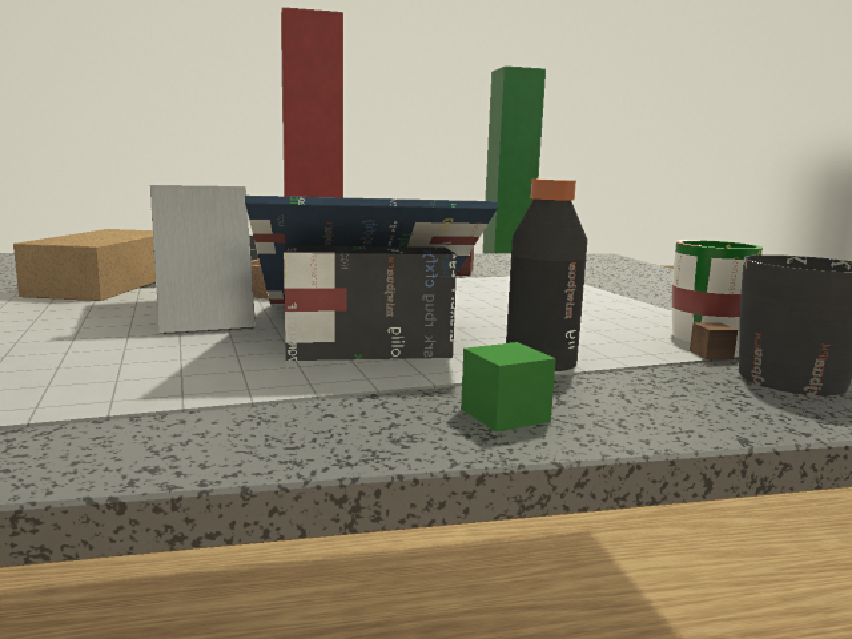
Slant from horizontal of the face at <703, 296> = 86°
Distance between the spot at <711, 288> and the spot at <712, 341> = 0.053 m
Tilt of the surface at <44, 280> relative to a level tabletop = 90°
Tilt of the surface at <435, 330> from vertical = 0°
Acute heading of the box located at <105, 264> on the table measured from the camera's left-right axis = 85°
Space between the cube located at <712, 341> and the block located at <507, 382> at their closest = 0.186 m
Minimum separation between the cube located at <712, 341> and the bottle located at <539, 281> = 0.103 m
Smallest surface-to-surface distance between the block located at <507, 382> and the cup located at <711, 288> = 0.219 m
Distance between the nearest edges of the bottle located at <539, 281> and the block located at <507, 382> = 0.061 m
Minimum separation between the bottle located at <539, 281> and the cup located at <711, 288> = 0.120 m
